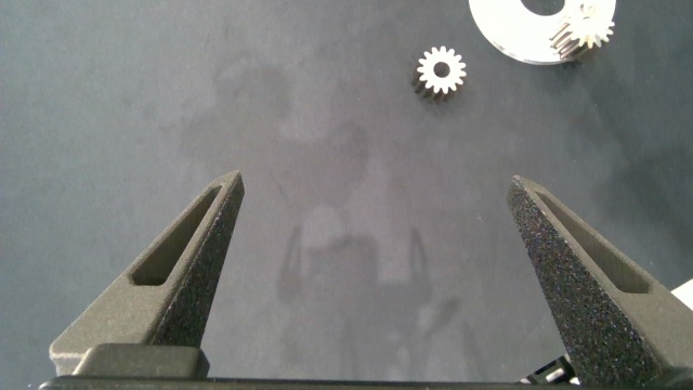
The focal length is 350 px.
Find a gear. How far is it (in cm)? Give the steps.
Position in the image: (439, 75)
Opposite edges: (430, 98), (449, 49)
Span in pixels = √((449 − 430)² + (98 − 49)²) = 53 px
True span ≈ 4.5 cm
Distance from the camera = focal length × true span ÷ span in pixels = 350 × 4.5 ÷ 53 = 29.7 cm
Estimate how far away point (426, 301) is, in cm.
30.8
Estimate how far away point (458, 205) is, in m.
0.32
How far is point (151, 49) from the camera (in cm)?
31.8
